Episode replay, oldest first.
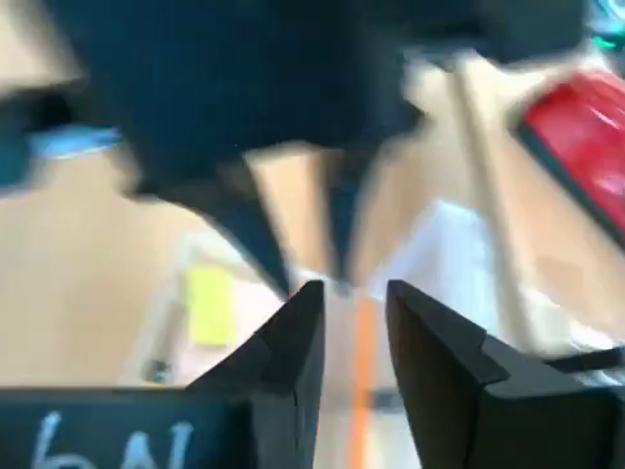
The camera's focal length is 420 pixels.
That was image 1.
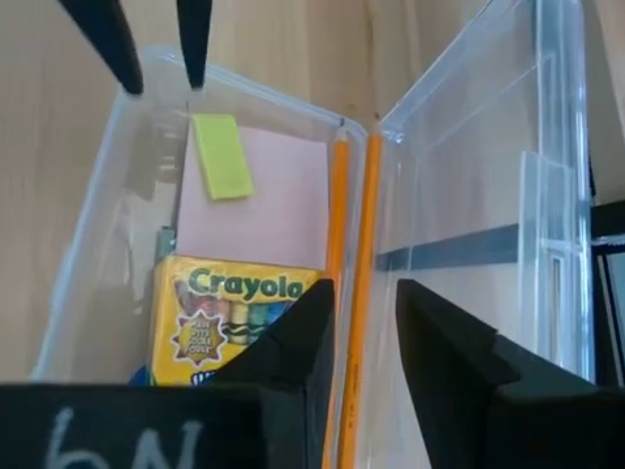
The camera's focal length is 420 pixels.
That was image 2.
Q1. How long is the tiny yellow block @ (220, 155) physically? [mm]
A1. 48

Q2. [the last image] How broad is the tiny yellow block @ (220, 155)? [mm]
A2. 25

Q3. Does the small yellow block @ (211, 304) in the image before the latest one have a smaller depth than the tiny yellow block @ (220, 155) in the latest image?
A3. no

